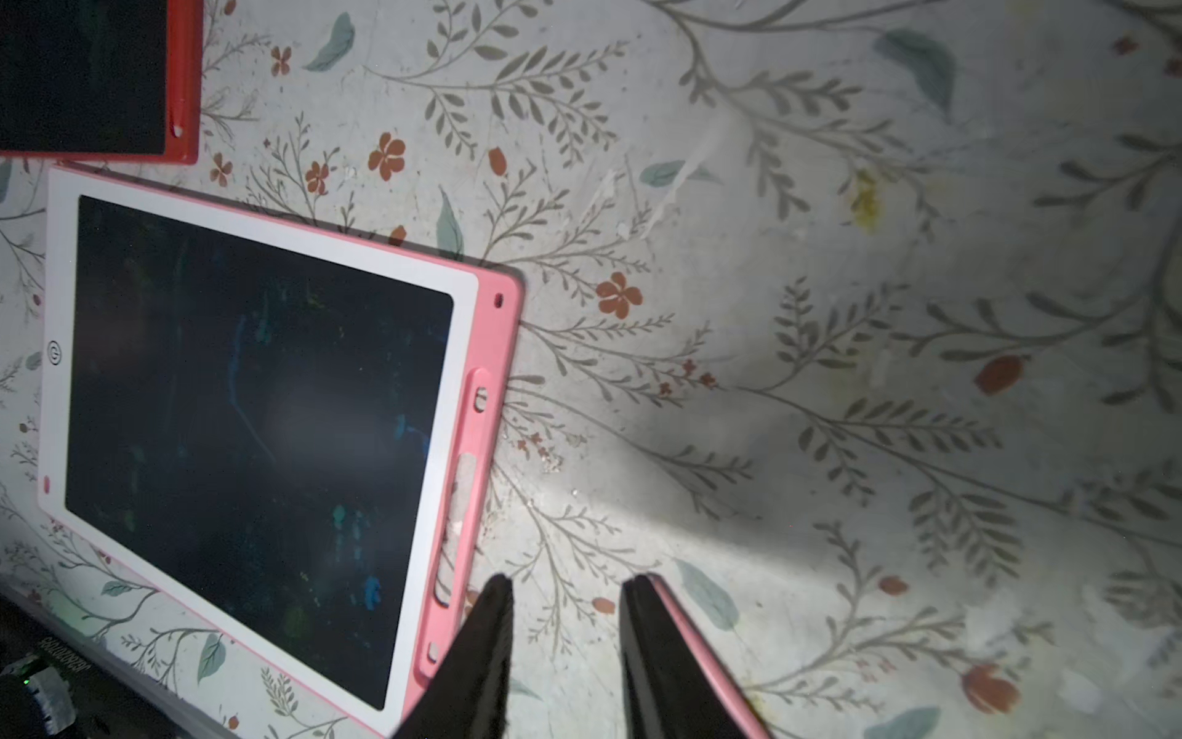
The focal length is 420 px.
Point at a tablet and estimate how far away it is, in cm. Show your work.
Position in the image: (268, 367)
Endpoints: (201, 616), (296, 226)
Size in pixels = √((296 - 201)² + (616 - 226)²) = 401 px
Real size ≈ 18.6 cm
Distance from the camera = focal length × real size / size in pixels = 420 × 18.6 / 401 = 19.5 cm
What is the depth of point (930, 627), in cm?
11.5
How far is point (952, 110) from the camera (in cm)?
10.5
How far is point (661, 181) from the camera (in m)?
0.13
